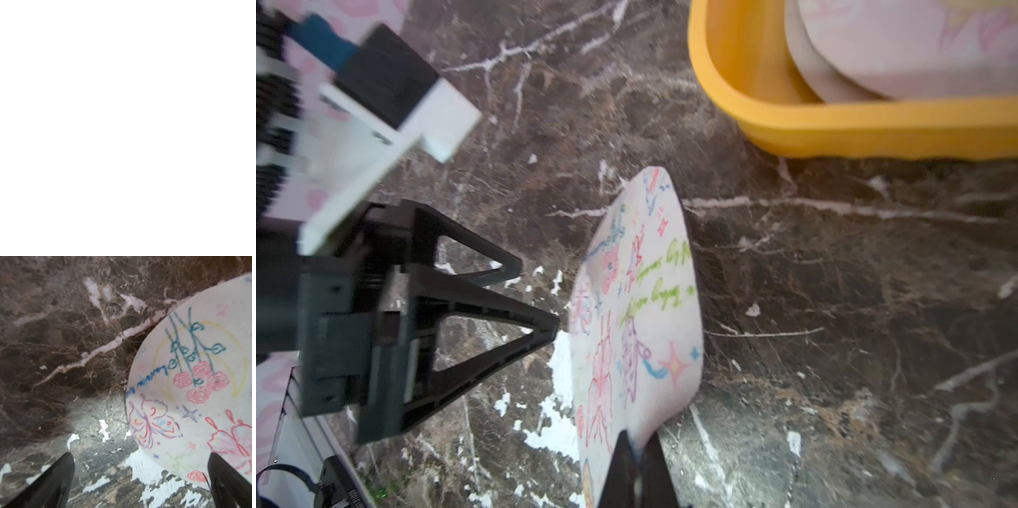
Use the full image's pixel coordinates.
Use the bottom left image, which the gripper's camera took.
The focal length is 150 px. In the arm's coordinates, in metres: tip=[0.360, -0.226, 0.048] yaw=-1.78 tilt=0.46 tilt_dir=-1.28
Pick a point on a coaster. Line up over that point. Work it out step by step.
Coaster: at (241, 382)
Spot straight below the gripper: (124, 427)
Offset right in the picture ≈ 0.061 m
Offset up in the picture ≈ 0.047 m
Picture right, in the arm's axes = (cos(yaw), sin(yaw)) = (cos(-1.78), sin(-1.78)) = (-0.208, -0.978)
Picture up, in the arm's axes = (-sin(yaw), cos(yaw)) = (0.978, -0.208)
Move = offset right × picture right + offset up × picture up = 0.061 × (-0.208, -0.978) + 0.047 × (0.978, -0.208) = (0.033, -0.069) m
Goal = tip + move = (0.360, -0.226) + (0.033, -0.069) = (0.393, -0.295) m
Distance to move = √(0.033² + (-0.069)²) = 0.076 m
Lined up before moving (within 0.02 m)? 0.076 ≥ 0.02, so no
